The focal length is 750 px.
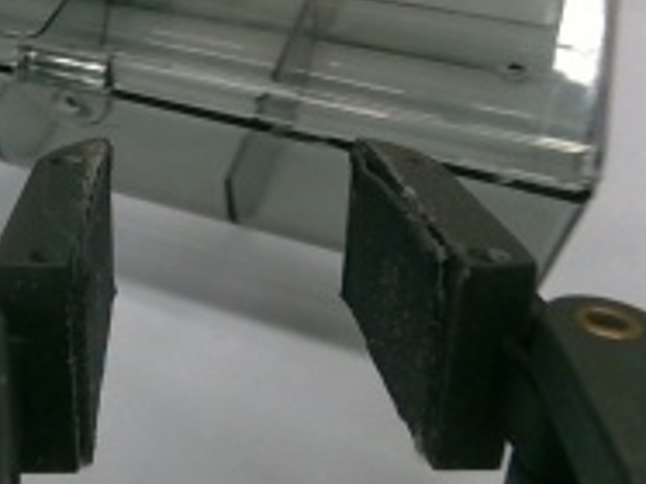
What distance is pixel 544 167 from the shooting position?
0.12 metres

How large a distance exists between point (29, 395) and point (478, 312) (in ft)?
0.15

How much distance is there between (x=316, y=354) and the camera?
6.03 inches

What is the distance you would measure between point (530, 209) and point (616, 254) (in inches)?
2.08

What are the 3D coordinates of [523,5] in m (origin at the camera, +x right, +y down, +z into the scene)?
(0.053, -0.064, 0.208)

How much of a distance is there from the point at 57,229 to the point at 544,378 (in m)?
0.05

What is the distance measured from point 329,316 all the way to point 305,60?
0.07 m

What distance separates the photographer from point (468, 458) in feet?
0.28

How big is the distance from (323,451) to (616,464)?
0.284 feet

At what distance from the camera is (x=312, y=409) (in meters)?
0.15

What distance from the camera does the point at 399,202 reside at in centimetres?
8.9

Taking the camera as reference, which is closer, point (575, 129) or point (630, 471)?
point (630, 471)

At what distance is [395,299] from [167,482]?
7.1 centimetres

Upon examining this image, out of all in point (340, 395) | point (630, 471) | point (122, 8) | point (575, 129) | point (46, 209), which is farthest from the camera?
point (122, 8)

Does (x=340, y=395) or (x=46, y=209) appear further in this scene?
(x=340, y=395)

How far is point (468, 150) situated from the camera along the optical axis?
0.402ft

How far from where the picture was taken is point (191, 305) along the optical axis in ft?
0.52

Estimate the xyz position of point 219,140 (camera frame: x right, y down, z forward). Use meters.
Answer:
(-0.019, -0.018, 0.134)

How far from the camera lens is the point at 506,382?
0.08 metres

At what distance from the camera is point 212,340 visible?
0.15m

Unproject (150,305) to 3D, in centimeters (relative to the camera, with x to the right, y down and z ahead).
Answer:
(-3.7, 1.4, 15.8)

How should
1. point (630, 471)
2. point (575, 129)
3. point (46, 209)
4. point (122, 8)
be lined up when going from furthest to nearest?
point (122, 8) > point (575, 129) > point (46, 209) > point (630, 471)

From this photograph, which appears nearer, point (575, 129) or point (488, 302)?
point (488, 302)
